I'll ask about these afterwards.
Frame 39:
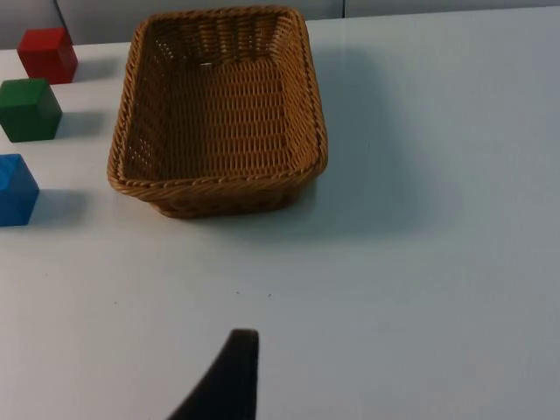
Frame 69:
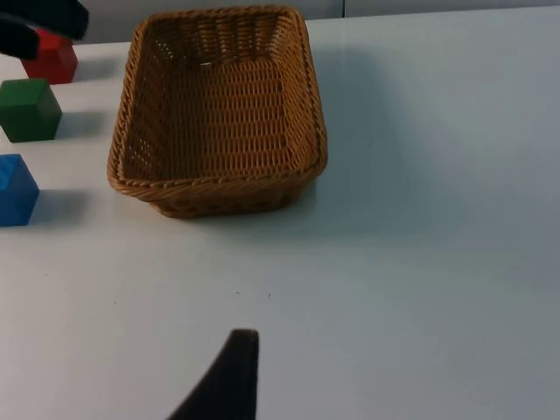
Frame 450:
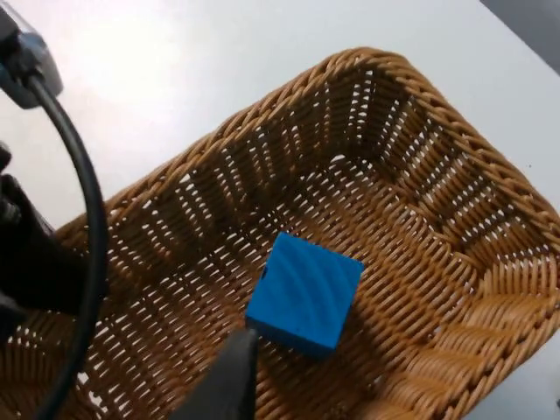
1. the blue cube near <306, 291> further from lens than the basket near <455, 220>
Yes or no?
No.
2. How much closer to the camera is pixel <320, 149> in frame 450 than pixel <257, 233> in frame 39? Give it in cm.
9.2 cm.
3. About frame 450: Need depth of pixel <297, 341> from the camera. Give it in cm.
28.4 cm.
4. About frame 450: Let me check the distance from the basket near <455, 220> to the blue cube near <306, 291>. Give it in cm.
15.7 cm.
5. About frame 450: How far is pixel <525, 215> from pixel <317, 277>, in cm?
13.4 cm.
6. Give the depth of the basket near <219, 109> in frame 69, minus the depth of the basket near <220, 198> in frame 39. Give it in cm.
13.2 cm.
